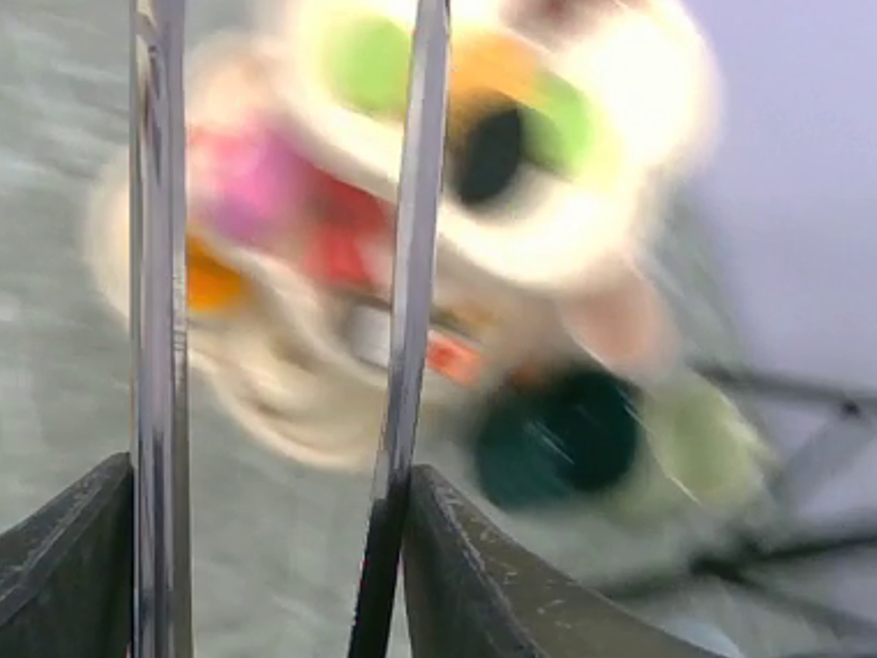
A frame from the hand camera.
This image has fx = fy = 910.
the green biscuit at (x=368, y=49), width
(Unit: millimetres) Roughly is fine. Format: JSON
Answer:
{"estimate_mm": 34}
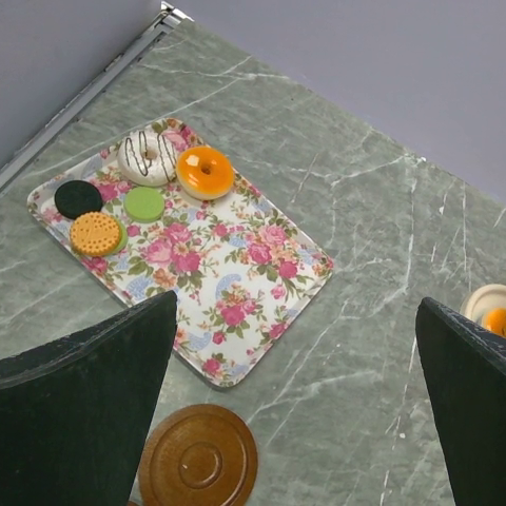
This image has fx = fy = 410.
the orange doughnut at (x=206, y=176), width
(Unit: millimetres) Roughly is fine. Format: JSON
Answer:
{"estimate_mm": 65}
